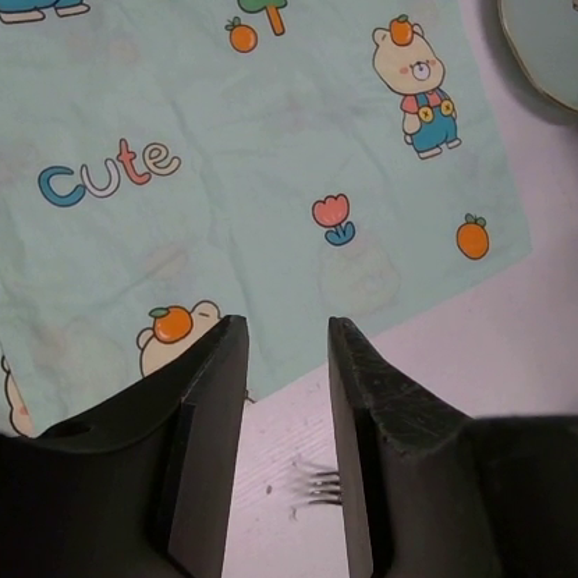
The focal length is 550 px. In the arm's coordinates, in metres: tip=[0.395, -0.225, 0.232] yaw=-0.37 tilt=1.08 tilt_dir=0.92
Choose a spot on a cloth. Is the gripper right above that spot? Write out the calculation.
Cloth: at (165, 151)
Where the gripper would land: (138, 331)
Gap right in the picture ~ 0.013 m
Gap up in the picture ~ 0.116 m
Picture right, in the arm's axes = (cos(yaw), sin(yaw)) = (cos(-0.37), sin(-0.37)) = (0.932, -0.362)
Picture up, in the arm's axes = (-sin(yaw), cos(yaw)) = (0.362, 0.932)
Move = gap right * picture right + gap up * picture up = 0.013 * (0.932, -0.362) + 0.116 * (0.362, 0.932) = (0.054, 0.103) m
Goal = tip + move = (0.395, -0.225) + (0.054, 0.103) = (0.449, -0.122) m
Length of the move = sqrt(0.054**2 + 0.103**2) = 0.116 m
Lined up (within 0.02 m)? 0.116 >= 0.02, so no
